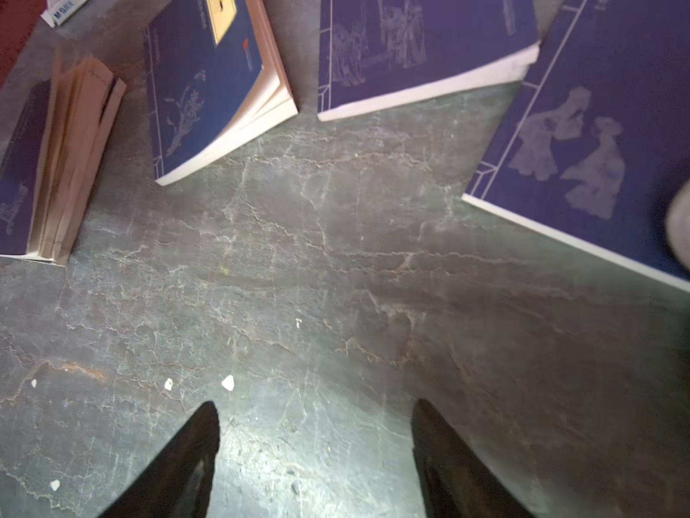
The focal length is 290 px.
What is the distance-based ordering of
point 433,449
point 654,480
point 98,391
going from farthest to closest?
point 98,391 > point 654,480 > point 433,449

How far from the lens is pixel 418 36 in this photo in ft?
0.640

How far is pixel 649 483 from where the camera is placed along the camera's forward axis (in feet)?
0.443

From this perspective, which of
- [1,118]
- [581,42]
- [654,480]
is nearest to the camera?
[654,480]

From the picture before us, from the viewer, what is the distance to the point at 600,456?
140mm

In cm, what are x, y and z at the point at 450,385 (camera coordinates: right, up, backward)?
(5.3, -6.1, -15.7)

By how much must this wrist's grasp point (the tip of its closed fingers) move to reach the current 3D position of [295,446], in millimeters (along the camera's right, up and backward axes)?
(-19, -50, -70)

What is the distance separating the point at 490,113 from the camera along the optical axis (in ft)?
0.615

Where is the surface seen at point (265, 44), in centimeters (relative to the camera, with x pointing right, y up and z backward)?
(-5.8, 14.2, -19.9)

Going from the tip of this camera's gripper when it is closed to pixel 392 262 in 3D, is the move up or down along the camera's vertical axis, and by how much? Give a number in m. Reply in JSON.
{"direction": "up", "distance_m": 0.048}

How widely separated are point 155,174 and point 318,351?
192 mm

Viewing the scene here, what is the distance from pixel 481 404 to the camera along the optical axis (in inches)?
6.00

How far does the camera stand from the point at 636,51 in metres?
0.165

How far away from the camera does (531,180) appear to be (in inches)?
6.42

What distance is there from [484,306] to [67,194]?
338 mm

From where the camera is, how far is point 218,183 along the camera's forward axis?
22.3 centimetres

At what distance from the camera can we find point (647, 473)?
13.6 cm

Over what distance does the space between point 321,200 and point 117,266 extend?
0.186 metres

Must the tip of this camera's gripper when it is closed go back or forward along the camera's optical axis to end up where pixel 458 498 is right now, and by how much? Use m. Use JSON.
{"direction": "back", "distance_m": 0.025}

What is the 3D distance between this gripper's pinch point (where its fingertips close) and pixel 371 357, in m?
0.076

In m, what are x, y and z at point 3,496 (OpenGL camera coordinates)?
(-0.268, -0.174, -0.199)

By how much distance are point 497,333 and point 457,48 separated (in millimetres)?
156

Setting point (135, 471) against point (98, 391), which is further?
point (98, 391)

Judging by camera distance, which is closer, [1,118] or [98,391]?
[98,391]

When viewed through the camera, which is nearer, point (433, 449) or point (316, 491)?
point (433, 449)

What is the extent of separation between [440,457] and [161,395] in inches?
7.69

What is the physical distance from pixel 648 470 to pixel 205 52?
14.19 inches
